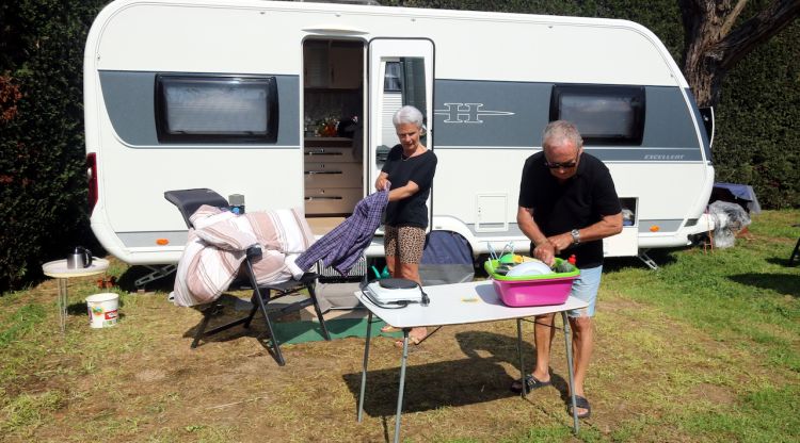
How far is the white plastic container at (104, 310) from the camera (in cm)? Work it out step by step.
Endpoints: (102, 292), (102, 328)
Real size ≈ 27.1 cm
Size in pixels = 328 − 292 = 36 px
Focal length ≈ 660 px
Distance = focal length × real size / size in pixels = 660 × 27.1 / 36 = 496.8 cm
